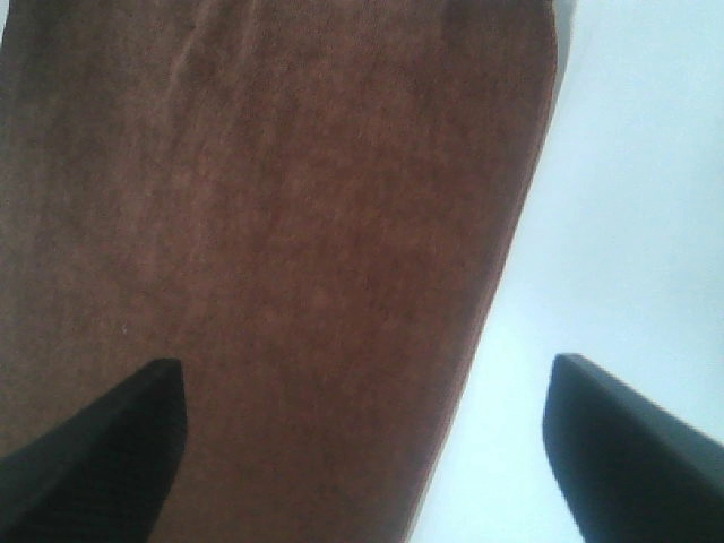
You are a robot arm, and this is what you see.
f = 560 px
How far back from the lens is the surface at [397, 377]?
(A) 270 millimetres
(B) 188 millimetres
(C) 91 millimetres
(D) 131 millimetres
A
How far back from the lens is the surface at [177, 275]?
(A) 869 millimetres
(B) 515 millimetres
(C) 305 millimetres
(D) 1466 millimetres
C
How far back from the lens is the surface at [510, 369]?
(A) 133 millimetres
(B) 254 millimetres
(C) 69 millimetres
B
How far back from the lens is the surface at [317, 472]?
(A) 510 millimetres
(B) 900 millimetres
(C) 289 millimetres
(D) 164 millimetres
C
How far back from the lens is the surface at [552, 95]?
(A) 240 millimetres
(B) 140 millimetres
A
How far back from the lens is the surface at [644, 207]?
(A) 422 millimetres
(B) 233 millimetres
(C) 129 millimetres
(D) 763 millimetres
B
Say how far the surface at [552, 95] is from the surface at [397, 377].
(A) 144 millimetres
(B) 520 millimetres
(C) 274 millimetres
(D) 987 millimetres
A
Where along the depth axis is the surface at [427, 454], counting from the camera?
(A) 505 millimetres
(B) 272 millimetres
B
